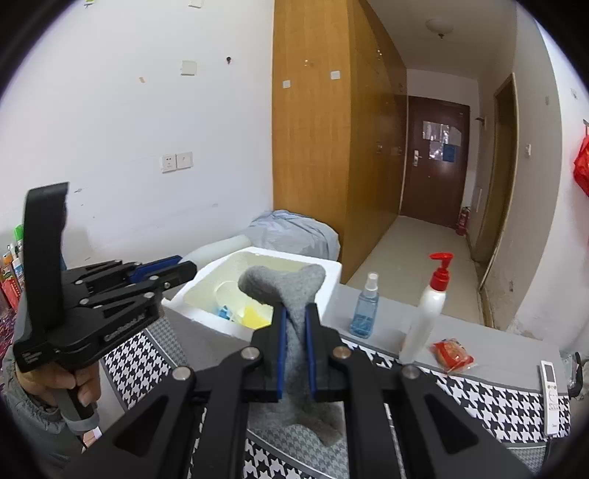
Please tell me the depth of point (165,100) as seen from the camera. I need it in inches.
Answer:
30.7 in
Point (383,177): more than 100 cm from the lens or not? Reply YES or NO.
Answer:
YES
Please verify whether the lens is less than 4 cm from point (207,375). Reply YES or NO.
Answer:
NO
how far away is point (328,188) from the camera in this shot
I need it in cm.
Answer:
140.8 cm
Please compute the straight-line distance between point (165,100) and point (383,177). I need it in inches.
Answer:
77.1 in
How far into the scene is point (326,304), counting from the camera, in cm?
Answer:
23.6 cm
